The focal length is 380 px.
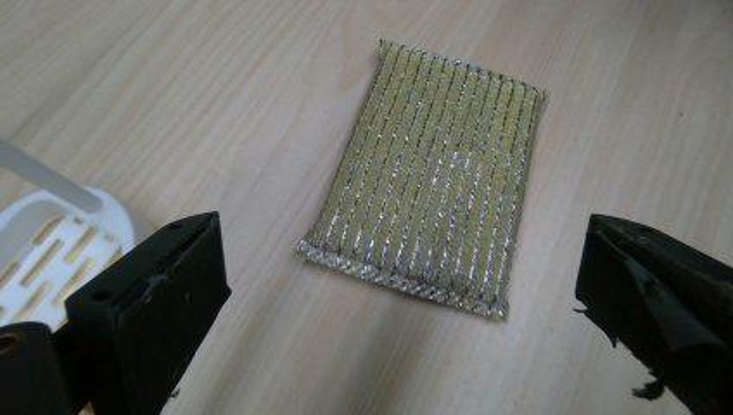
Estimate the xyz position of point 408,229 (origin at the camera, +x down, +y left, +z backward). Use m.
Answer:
(0.010, -0.020, -0.179)

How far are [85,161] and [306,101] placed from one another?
11.7cm

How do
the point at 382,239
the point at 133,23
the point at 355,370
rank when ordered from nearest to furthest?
the point at 355,370 → the point at 382,239 → the point at 133,23

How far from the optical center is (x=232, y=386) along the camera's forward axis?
153 mm

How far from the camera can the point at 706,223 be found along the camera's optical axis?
18.4 cm

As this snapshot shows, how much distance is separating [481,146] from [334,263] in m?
0.098

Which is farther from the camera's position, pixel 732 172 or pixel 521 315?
pixel 732 172

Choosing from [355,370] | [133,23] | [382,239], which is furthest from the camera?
[133,23]

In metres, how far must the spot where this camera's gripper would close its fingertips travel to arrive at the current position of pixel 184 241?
0.060

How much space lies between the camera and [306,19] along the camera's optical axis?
227mm

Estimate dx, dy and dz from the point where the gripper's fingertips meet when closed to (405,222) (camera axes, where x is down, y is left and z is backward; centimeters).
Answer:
(-0.1, -0.9, -6.7)

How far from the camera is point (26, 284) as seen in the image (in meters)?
0.153

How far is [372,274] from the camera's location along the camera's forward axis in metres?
0.170

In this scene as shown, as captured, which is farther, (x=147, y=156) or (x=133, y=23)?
(x=133, y=23)

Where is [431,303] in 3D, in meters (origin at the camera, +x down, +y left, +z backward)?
(0.043, -0.029, -0.167)

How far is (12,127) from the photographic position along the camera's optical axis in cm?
19.6

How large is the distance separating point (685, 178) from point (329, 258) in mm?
187

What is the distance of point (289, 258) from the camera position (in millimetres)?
173

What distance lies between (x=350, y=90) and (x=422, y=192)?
72 mm

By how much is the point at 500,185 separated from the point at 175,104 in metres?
0.177

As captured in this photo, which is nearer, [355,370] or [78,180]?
[355,370]

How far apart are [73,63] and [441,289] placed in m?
0.238

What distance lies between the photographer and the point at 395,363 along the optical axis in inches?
6.19

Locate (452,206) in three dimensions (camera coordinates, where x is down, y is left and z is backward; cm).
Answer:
(-0.1, -4.2, -18.3)

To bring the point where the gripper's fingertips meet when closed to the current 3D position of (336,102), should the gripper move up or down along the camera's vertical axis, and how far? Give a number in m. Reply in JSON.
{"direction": "up", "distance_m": 0.065}

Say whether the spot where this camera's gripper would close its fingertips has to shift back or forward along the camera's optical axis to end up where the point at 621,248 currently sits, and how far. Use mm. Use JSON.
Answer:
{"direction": "back", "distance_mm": 37}

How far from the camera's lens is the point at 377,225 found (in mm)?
180
